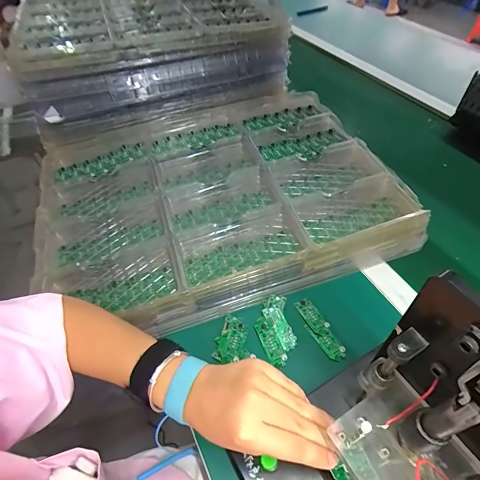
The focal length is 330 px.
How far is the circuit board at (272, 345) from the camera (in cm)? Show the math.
Endpoints: (257, 319), (282, 367)
True span ≈ 6.9 cm
Apparent span = sqrt((282 - 257)^2 + (367 - 319)^2) = 54 px
Distance = focal length * true span / apparent span = 330 * 6.9 / 54 = 42.2 cm
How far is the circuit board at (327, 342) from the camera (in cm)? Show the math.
Endpoints: (306, 324), (337, 361)
True span ≈ 6.2 cm
Apparent span = sqrt((337 - 306)^2 + (361 - 324)^2) = 48 px
Distance = focal length * true span / apparent span = 330 * 6.2 / 48 = 42.6 cm
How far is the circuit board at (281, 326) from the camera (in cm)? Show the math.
Endpoints: (266, 307), (292, 349)
True span ≈ 6.3 cm
Apparent span = sqrt((292 - 266)^2 + (349 - 307)^2) = 49 px
Distance = focal length * true span / apparent span = 330 * 6.3 / 49 = 42.4 cm
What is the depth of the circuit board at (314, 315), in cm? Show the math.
Endpoints: (299, 300), (326, 334)
True span ≈ 5.7 cm
Apparent span = sqrt((326 - 299)^2 + (334 - 300)^2) = 43 px
Distance = focal length * true span / apparent span = 330 * 5.7 / 43 = 43.7 cm
